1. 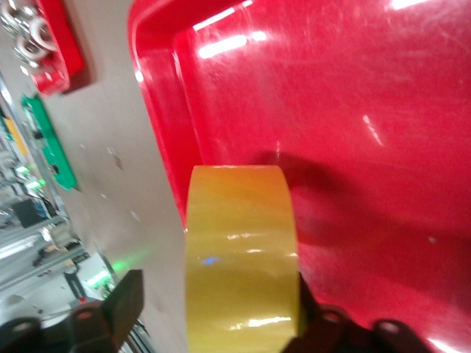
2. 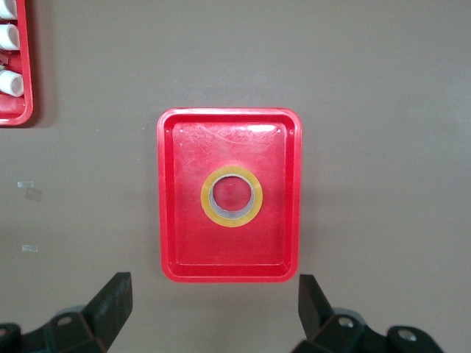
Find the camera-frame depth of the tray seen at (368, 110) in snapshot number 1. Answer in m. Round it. 0.14 m
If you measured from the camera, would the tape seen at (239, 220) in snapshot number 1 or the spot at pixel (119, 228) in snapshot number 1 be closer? the tape seen at (239, 220) in snapshot number 1
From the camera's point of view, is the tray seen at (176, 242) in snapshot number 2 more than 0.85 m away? no
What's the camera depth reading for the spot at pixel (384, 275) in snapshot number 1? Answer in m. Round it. 0.16 m
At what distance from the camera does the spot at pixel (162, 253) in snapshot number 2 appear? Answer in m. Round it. 0.55 m
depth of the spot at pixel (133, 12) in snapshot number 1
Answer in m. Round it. 0.21 m
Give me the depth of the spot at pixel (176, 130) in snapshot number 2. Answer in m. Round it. 0.55 m
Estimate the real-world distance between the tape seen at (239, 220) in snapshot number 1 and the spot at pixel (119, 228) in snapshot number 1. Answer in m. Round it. 0.66 m
